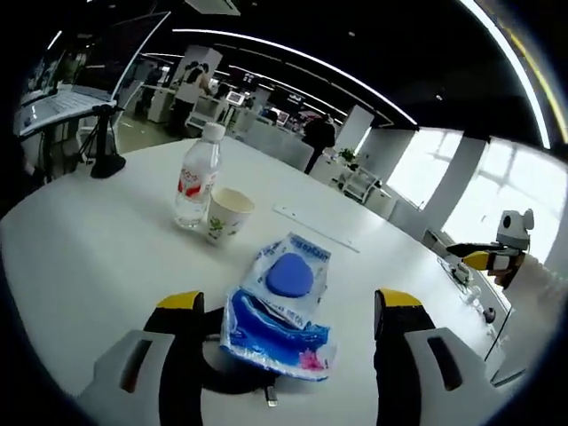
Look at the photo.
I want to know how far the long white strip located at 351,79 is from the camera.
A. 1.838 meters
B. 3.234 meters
B. 3.234 meters

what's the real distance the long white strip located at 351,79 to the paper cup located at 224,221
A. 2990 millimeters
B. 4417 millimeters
B. 4417 millimeters

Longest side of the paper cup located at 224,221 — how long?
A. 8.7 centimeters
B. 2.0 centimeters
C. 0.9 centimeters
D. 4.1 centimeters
A. 8.7 centimeters

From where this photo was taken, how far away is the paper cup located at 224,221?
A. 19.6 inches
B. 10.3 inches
B. 10.3 inches

